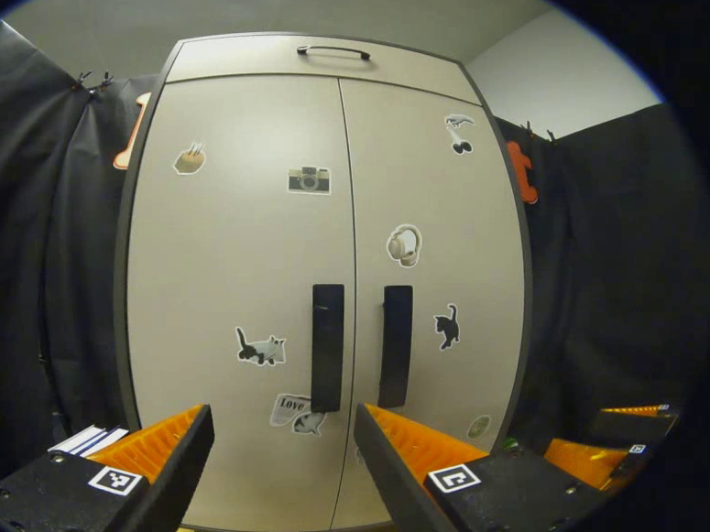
Input: Pixel (124, 103) is how far from the camera? Report lengths in inches. Reply in plain English.
Output: The camera sees pixel (124, 103) at a depth of 21.5 inches.
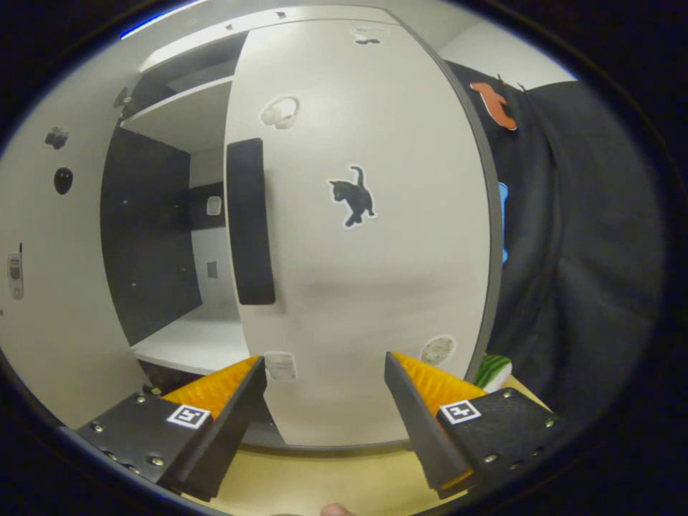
Input: Pixel (485, 142) is how far from the camera? Report lengths in inches. Reply in plain English.
Output: The camera sees pixel (485, 142) at a depth of 6.9 inches.
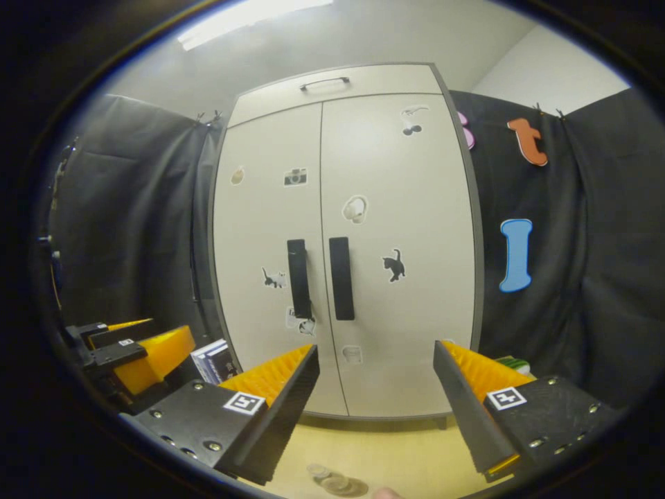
Input: Pixel (209, 287) is how far from the camera? Report lengths in inches. Reply in plain English.
Output: The camera sees pixel (209, 287) at a depth of 29.8 inches.
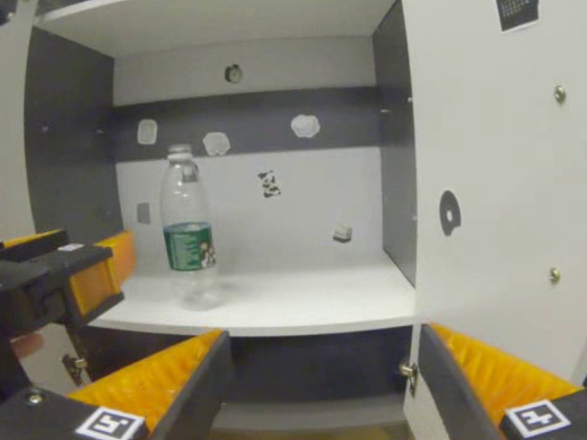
Input: Pixel (545, 194) is how far from the camera? Report lengths in inches. Reply in plain English.
Output: The camera sees pixel (545, 194) at a depth of 6.1 inches.
